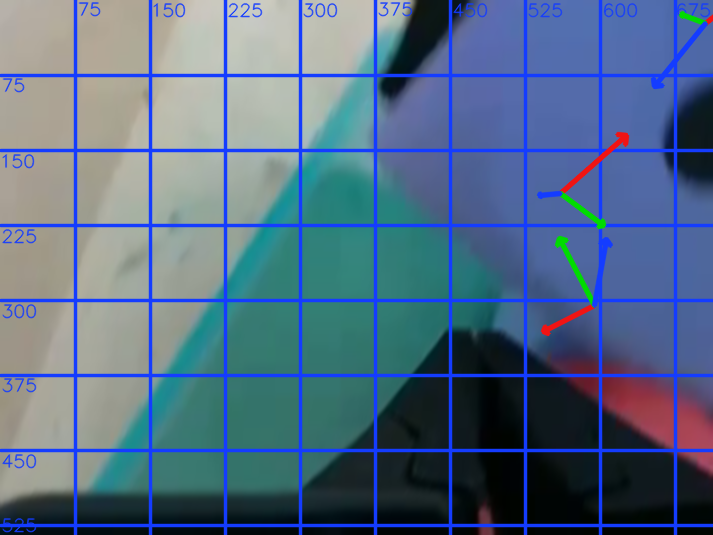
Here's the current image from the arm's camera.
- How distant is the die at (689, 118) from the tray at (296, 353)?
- 0.145 meters
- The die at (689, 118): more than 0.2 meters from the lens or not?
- No
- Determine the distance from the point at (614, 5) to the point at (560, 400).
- 0.055 meters
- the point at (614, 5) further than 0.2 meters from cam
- No
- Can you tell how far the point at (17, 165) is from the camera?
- 0.201 meters
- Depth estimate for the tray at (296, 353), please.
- 0.212 meters
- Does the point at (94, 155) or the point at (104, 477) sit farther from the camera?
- The point at (94, 155)
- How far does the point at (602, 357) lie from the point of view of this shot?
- 0.119 meters
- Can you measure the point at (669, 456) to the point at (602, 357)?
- 0.059 meters
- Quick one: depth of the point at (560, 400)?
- 0.076 meters
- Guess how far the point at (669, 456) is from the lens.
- 0.063 meters
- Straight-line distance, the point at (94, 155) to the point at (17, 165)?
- 0.022 meters
